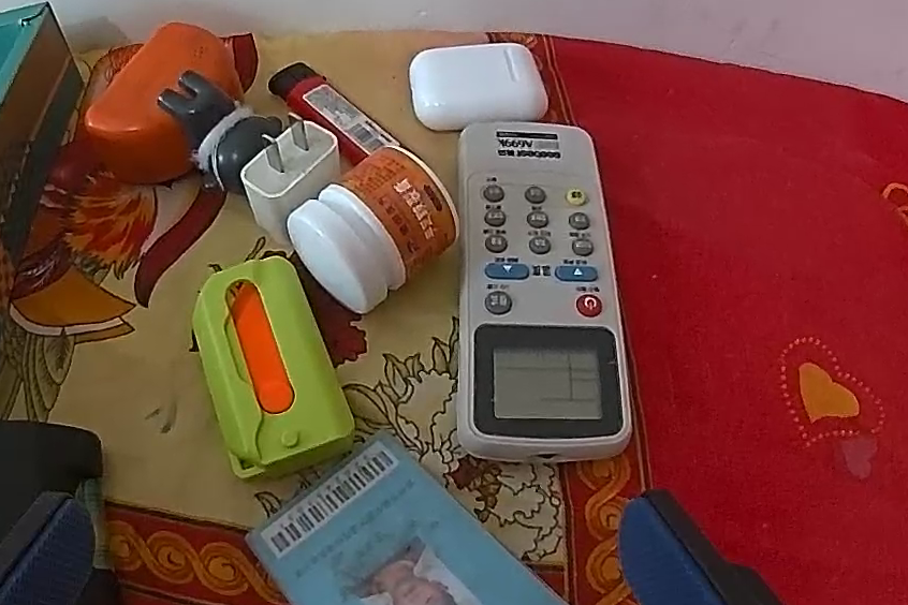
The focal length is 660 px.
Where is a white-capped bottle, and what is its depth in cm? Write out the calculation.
Position in the image: (369, 238)
Opposite edges: (338, 181), (414, 276)
Apparent span = √((414 − 338)² + (276 − 181)²) = 122 px
True span ≈ 3.9 cm
Depth = focal length × true span ÷ apparent span = 660 × 3.9 ÷ 122 = 21.1 cm
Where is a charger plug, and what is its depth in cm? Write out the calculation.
Position in the image: (289, 168)
Opposite edges: (256, 222), (321, 128)
Apparent span = √((321 − 256)² + (222 − 128)²) = 114 px
True span ≈ 4.2 cm
Depth = focal length × true span ÷ apparent span = 660 × 4.2 ÷ 114 = 24.3 cm
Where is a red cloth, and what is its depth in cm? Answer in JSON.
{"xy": [841, 254], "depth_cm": 22.2}
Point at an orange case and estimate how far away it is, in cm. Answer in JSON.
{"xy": [144, 115], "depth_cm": 23.7}
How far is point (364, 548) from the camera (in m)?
0.18
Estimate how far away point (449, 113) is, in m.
0.26
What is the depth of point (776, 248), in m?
0.23
